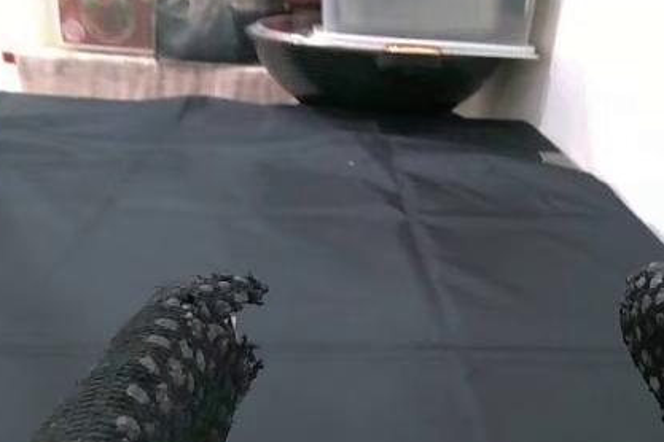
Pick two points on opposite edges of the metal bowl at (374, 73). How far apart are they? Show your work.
Real span ≈ 28.1 cm
Edge pixels: (256, 47), (470, 95)
Span in pixels = √((470 - 256)² + (95 - 47)²) = 219 px
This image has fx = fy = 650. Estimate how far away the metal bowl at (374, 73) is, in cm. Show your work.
Depth = focal length × real span / span in pixels = 650 × 28.1 / 219 = 83.4 cm
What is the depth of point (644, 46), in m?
0.542
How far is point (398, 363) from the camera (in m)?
0.328
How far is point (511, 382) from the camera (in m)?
0.322
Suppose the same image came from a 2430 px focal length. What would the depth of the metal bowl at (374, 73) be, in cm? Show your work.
Depth = focal length × real span / span in pixels = 2430 × 28.1 / 219 = 311.8 cm
